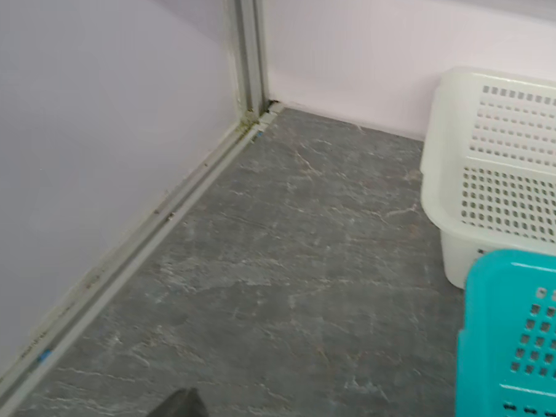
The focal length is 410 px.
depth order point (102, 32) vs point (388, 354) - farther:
Point (102, 32).
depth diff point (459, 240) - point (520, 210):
-11.2cm.
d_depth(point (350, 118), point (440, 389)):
28.7cm.
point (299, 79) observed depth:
59.2cm.
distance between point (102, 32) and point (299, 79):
26.1cm.
